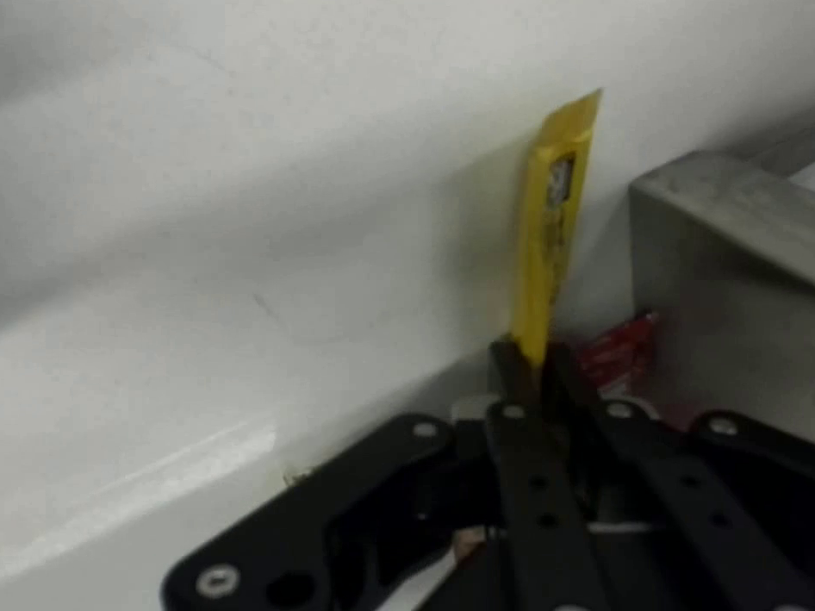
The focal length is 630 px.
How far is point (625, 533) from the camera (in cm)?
9.6
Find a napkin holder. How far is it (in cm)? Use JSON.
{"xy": [780, 258], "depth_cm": 13.3}
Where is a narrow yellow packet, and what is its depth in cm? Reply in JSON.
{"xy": [550, 223], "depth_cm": 15.0}
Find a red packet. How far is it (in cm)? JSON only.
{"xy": [619, 348], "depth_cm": 18.9}
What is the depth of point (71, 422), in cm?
13.4
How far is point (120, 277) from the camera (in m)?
0.123
